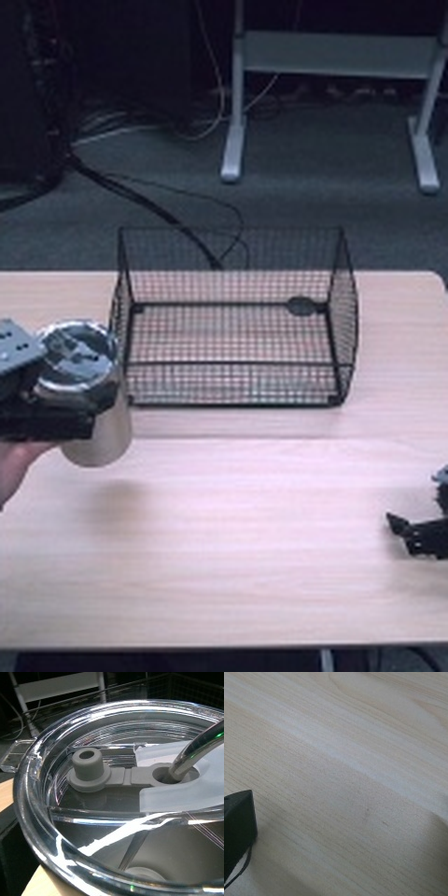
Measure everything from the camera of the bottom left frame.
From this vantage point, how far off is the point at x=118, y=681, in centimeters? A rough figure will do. 226 cm
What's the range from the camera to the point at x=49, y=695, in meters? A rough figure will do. 1.91 m
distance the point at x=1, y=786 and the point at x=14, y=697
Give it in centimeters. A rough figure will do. 169 cm
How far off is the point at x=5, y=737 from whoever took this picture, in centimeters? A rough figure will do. 189 cm
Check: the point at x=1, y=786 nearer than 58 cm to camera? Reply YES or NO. YES
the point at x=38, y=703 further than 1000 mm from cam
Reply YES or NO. YES
